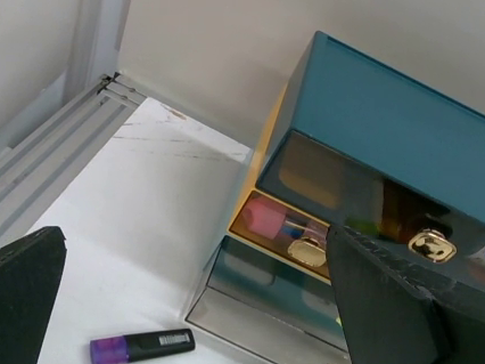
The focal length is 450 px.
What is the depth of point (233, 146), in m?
0.722
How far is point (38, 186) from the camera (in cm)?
55.1
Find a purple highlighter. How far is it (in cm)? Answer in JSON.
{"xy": [140, 345], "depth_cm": 43.1}
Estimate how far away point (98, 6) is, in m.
0.742
